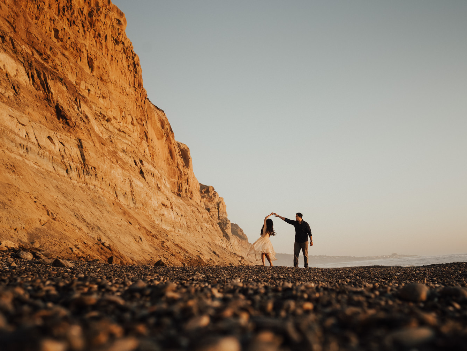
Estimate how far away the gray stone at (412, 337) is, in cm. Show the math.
Edges: (386, 343), (433, 332)
Physical size ≈ 36.6 cm
Size in the image = √((433 − 386)² + (343 − 332)²) = 48 px
Focal length ≈ 280 px
Depth = focal length × physical size ÷ size in the image = 280 × 36.6 ÷ 48 = 213.5 cm
